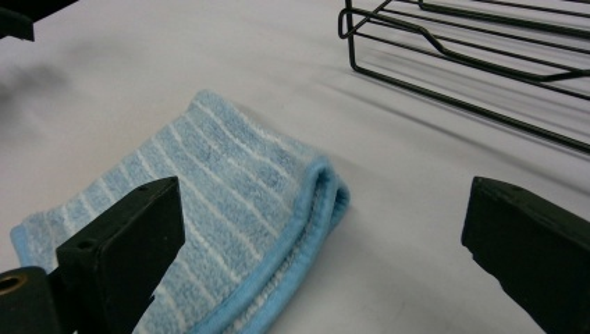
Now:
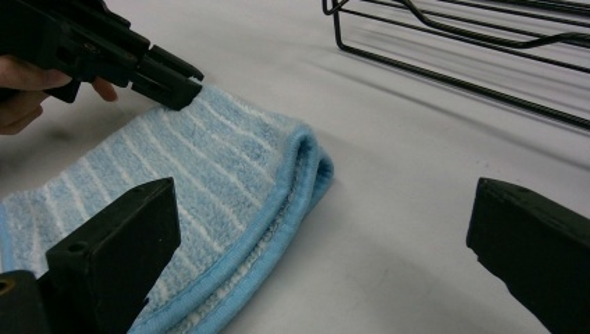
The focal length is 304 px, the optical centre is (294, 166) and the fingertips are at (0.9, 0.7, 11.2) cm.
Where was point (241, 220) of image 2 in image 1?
[258, 249]
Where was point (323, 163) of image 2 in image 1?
[340, 191]
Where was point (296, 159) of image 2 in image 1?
[314, 190]
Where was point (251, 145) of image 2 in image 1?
[267, 171]
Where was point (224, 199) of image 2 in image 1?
[241, 227]
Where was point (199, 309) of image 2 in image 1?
out of view
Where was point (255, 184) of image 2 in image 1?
[272, 212]
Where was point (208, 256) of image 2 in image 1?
[225, 286]
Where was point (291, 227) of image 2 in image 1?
[308, 258]
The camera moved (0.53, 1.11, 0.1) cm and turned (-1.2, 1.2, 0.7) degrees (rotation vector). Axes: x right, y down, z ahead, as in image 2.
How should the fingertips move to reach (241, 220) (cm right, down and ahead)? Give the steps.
Match in image 1: (258, 249)
Lens distortion: small
Corrected for the turn = (258, 249) rotated by (1.2, -1.2, -0.7) degrees = (253, 243)
Shift in y = 243 - 220 = 23 px
Pixels from centre = 243 - 166 = 77 px
Depth = (focal length * move down - pixels from centre * move ahead) / shift = (304 * 1.11 - 77 * 0.1) / 23 = (337.44 - 7.7) / 23 = 329.74 / 23 = 14.3 cm
Right of the camera = (x - centre x) * depth / focal length = (241 - 294) * 14.3 / 304 = -2.5 cm
Down from the camera = (y - centre y) * depth / focal length = (220 - 166) * 14.3 / 304 = 2.5 cm
Offset = (right, down, depth) - fingertips = (-2.5, 2.5, 14.3) - (0.9, 0.7, 11.2) = (-3.4, 1.8, 3.1) cm
If I closed now, would that point be between the fingertips? no
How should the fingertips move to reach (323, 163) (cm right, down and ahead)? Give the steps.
Match in image 1: (340, 191)
Lens distortion: small
Corrected for the turn = (340, 191) rotated by (1.2, -1.2, -0.7) degrees = (334, 184)
Shift in y = 184 - 163 = 21 px
Pixels from centre = 184 - 166 = 18 px
Depth = (focal length * move down - pixels from centre * move ahead) / shift = (304 * 1.11 - 18 * 0.1) / 21 = (337.44 - 1.8) / 21 = 335.64 / 21 = 16.0 cm
Right of the camera = (x - centre x) * depth / focal length = (323 - 294) * 16.0 / 304 = 1.5 cm
Down from the camera = (y - centre y) * depth / focal length = (163 - 166) * 16.0 / 304 = -0.2 cm
Offset = (right, down, depth) - fingertips = (1.5, -0.2, 16.0) - (0.9, 0.7, 11.2) = (0.6, -0.9, 4.8) cm
If I closed now, would that point be between the fingertips? no
